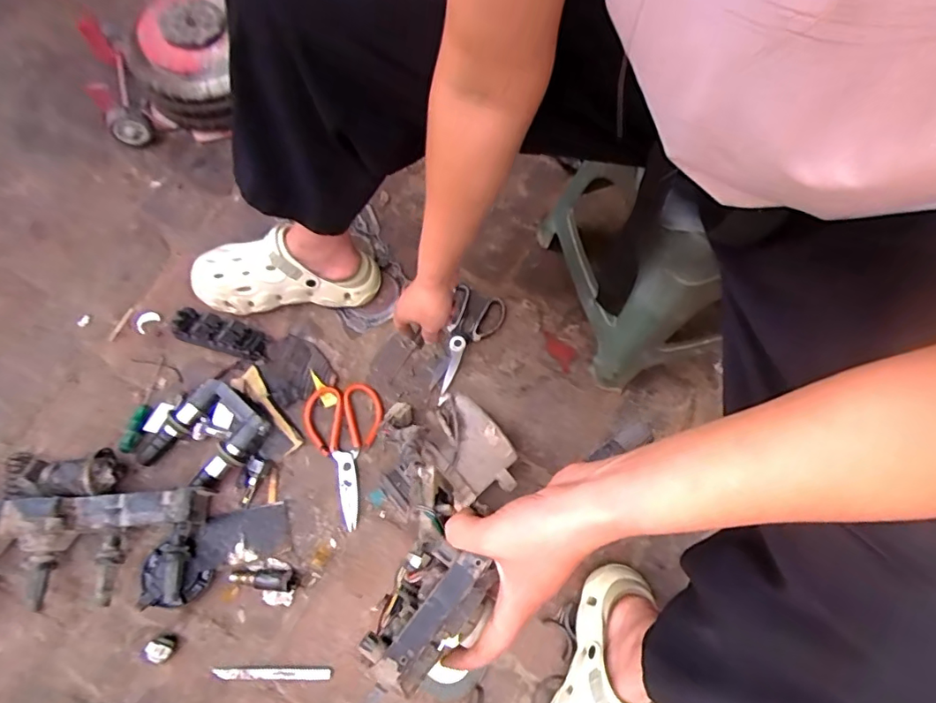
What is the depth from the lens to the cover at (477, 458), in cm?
66.3
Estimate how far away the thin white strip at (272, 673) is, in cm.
65.5
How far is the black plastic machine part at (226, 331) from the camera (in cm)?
77.3
